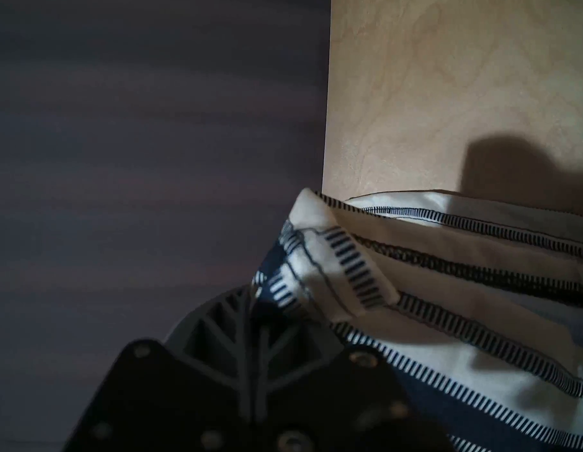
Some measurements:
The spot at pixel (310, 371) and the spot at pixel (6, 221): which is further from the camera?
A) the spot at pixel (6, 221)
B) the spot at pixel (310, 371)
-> A
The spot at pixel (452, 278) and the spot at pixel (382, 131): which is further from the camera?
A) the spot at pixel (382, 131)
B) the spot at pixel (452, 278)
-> A
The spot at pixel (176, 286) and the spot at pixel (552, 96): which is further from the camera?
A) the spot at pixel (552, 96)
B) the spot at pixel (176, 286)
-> B
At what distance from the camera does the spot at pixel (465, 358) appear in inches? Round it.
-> 5 inches
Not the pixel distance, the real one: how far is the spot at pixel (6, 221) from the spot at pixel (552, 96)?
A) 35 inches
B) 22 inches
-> A
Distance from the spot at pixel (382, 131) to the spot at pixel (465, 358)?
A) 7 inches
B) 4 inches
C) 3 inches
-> A
